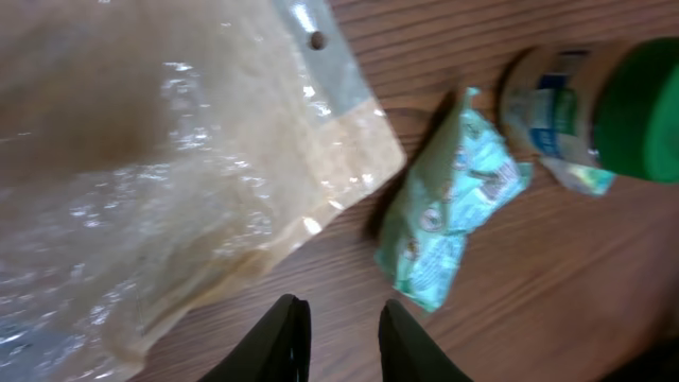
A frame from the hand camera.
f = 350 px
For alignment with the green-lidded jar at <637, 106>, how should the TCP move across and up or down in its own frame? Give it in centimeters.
12.8 cm right, then 4.1 cm up
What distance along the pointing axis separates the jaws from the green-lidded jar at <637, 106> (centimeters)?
approx. 7.7 cm
